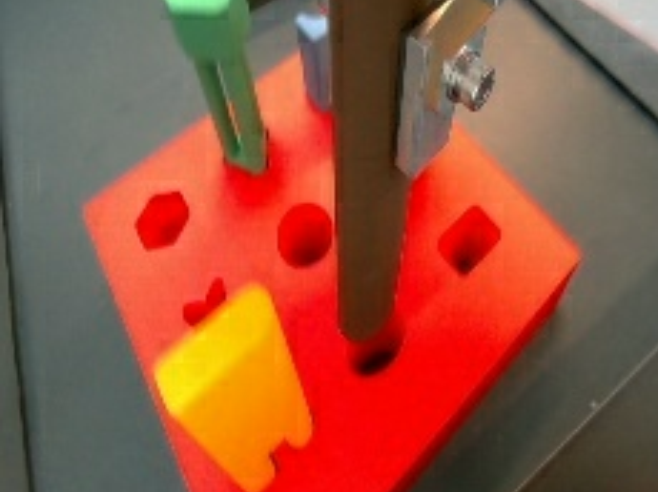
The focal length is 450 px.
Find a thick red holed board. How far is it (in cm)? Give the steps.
Pixel: (484, 267)
Edges: (150, 157), (437, 444)
Size in pixels = sqrt((437 - 150)^2 + (444 - 157)^2) = 406 px
Actual size ≈ 23.7 cm
Distance = focal length * actual size / size in pixels = 450 * 23.7 / 406 = 26.3 cm
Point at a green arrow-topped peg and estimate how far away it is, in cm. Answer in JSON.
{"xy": [207, 4], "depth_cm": 22.4}
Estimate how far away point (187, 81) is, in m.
0.43
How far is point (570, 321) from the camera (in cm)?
29.9
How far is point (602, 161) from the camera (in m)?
0.36
